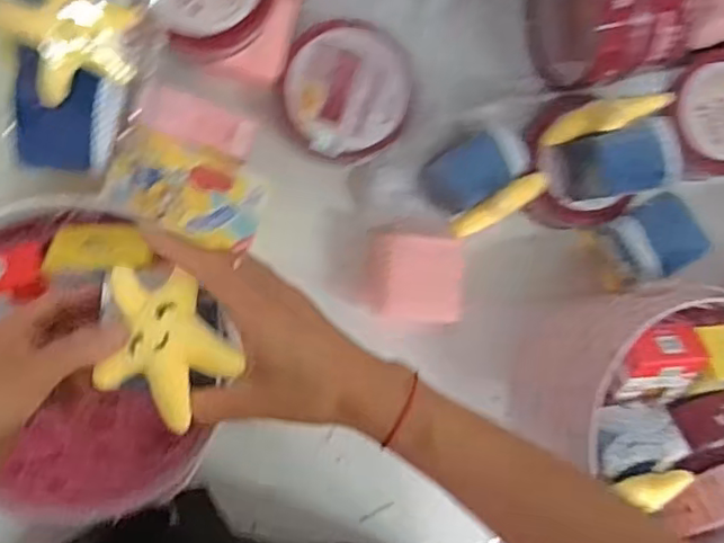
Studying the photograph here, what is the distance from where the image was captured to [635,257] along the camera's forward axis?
64.2cm

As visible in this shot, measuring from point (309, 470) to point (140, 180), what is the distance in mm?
303

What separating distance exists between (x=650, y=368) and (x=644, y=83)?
0.291 m

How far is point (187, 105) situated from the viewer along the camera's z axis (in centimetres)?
56.5

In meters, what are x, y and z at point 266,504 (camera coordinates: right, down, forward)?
(-0.090, 0.216, 0.629)

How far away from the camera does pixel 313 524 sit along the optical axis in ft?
2.093

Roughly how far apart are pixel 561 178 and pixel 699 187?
277mm

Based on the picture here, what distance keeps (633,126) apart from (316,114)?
10.38 inches

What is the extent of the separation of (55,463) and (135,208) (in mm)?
209

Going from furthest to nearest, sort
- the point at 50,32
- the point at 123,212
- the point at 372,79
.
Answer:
the point at 372,79
the point at 123,212
the point at 50,32

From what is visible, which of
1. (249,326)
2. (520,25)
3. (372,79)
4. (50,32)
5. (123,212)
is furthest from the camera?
(520,25)

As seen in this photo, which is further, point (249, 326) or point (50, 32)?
point (50, 32)

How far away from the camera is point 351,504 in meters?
0.649

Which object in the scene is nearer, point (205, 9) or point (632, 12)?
point (205, 9)

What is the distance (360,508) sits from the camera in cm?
65.2

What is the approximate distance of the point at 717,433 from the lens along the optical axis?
0.593m

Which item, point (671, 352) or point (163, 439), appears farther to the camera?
point (671, 352)

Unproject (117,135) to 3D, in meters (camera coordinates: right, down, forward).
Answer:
(-0.200, -0.110, 0.546)

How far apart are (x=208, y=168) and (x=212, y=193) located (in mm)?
21

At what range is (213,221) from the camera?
0.575m

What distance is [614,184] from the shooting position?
2.031 ft

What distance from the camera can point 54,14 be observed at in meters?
0.475

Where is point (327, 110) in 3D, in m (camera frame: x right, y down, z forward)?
(-0.032, -0.141, 0.606)
